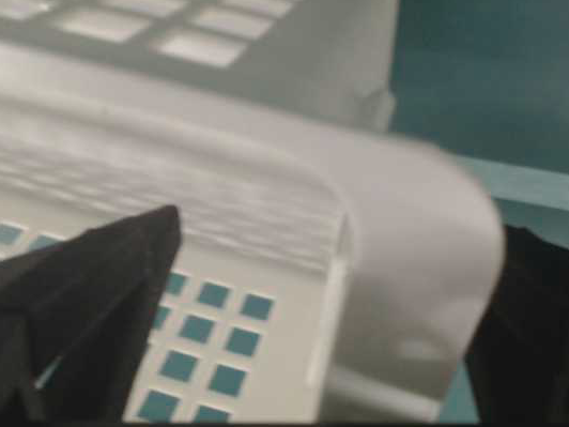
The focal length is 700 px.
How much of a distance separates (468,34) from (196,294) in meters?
0.113

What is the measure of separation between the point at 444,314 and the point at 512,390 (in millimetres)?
53

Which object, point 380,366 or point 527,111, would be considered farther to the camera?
point 527,111

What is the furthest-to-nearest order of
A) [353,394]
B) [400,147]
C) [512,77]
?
[512,77], [353,394], [400,147]

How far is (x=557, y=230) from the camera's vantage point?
0.207m

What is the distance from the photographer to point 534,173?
199mm

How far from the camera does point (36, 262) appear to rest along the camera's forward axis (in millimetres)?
106

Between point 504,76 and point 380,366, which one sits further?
point 504,76

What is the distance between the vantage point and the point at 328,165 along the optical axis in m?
0.074

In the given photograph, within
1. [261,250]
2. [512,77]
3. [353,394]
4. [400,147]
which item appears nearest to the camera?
[400,147]

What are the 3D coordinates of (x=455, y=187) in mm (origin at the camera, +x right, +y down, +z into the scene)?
(18, -3, 72)

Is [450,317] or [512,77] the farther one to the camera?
[512,77]

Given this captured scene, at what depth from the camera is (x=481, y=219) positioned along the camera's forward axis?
7.4cm

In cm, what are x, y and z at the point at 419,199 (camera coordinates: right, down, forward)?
(1.4, -0.1, 7.4)

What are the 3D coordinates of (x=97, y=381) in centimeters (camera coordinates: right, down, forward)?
(-3.4, 3.1, 12.6)

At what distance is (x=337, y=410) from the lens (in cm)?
10.5

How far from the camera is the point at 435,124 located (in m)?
0.199

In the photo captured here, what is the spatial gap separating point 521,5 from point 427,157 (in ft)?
0.404

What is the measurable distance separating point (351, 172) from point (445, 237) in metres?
0.013

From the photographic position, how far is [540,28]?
0.583 ft

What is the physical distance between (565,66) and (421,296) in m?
0.124

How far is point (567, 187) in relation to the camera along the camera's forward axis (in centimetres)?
19.8
